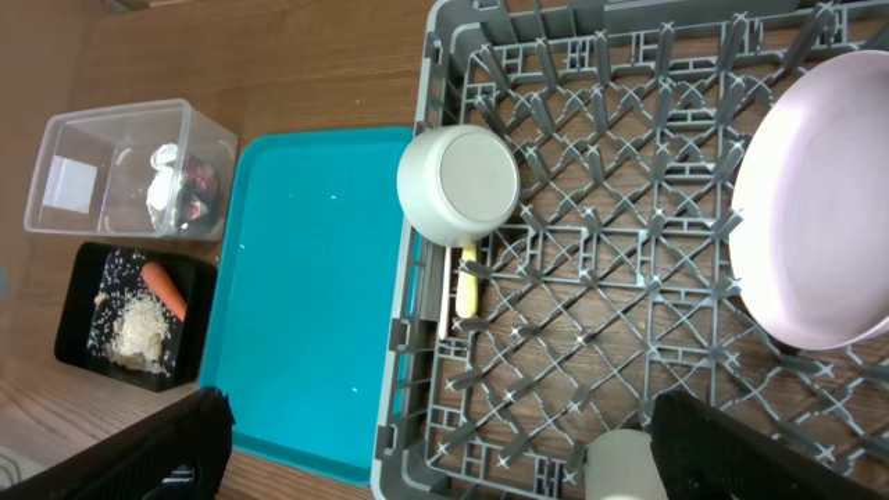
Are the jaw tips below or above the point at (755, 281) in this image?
below

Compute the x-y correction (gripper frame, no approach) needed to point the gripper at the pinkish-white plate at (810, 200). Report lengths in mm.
253 right, 27 down

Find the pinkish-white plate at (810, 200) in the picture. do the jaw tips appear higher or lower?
lower

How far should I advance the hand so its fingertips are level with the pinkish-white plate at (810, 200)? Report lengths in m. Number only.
0.222

